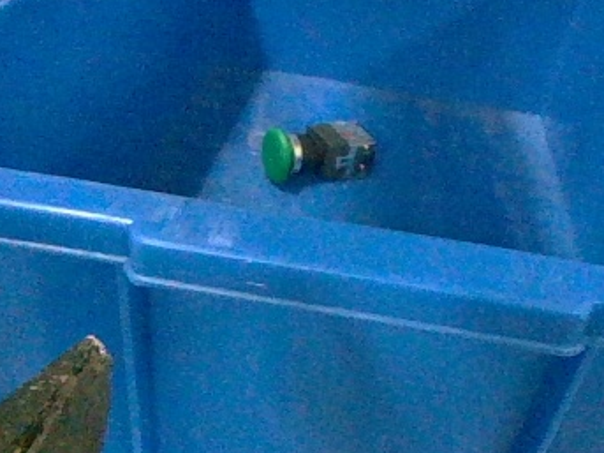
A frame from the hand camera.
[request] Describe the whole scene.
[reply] A blue plastic bin fills most of the view, with its near rim running across the middle of the picture. Inside it, a push button with a round green cap and a dark, blocky body lies on its side on the bottom. The worn, dark tip of what is probably the gripper pokes in at the lower left, and the image is somewhat grainy.
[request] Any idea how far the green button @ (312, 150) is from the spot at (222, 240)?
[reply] Roughly 33.8 centimetres.
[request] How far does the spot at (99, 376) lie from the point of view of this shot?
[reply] 9.9 centimetres from the camera.
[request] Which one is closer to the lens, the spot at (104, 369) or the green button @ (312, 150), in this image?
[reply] The spot at (104, 369) is closest.
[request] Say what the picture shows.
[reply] A green mushroom-cap push button with a dark body lies on its side in a blue plastic bin.
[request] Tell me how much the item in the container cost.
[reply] I can't tell its price from the photo.
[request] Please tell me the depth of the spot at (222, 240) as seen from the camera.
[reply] The spot at (222, 240) sits about 17.7 centimetres away.
